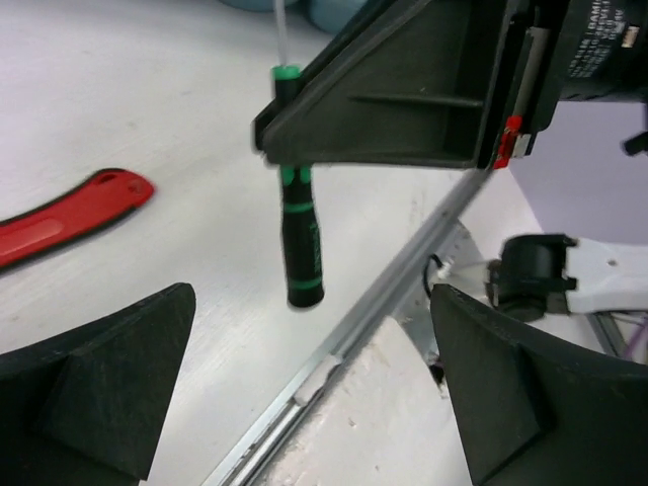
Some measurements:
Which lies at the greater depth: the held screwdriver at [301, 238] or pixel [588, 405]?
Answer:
held screwdriver at [301, 238]
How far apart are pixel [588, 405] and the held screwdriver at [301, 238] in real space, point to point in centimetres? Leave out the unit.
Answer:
11.1
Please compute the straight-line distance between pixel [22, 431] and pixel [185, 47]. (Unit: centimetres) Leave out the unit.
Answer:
38.7
